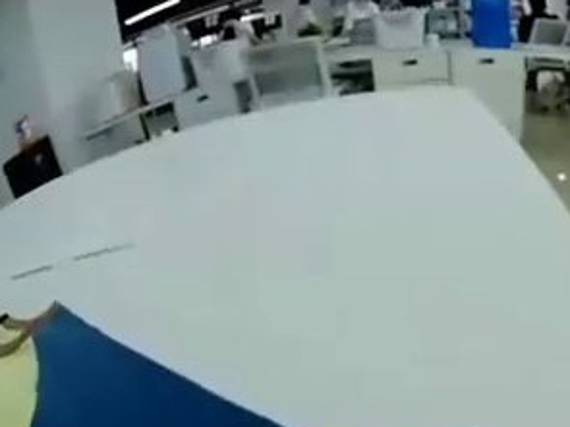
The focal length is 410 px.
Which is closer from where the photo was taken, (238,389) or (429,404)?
(429,404)

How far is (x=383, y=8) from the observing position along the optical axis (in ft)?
18.136

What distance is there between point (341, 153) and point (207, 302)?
0.306 m

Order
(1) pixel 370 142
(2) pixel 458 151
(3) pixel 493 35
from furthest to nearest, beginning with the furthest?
(3) pixel 493 35 → (1) pixel 370 142 → (2) pixel 458 151

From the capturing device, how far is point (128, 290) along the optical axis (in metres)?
0.382

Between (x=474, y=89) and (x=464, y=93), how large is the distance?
1.437 meters

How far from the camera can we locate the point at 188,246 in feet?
1.386

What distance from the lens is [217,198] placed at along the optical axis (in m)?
0.522

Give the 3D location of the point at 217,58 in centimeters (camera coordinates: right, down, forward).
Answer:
(-46.4, -96.6, 241.5)

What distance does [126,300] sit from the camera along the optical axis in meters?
0.366

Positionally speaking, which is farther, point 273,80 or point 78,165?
point 78,165

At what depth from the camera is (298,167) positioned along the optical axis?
0.541m

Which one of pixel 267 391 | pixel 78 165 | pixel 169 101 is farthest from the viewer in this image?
pixel 78 165

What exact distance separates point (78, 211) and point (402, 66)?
72.44 inches

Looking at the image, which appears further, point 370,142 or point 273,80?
point 273,80

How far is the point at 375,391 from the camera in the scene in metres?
0.197

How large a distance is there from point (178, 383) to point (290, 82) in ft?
7.119

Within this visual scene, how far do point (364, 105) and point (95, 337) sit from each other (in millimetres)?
657

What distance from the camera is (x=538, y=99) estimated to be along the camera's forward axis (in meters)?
3.409

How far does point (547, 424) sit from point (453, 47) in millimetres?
2303

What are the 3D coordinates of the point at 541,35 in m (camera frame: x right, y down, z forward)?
(1.889, -1.634, 2.705)

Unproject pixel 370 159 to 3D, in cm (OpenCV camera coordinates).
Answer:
(10.2, -6.9, 50.7)

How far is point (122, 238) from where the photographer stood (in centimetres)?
50.9
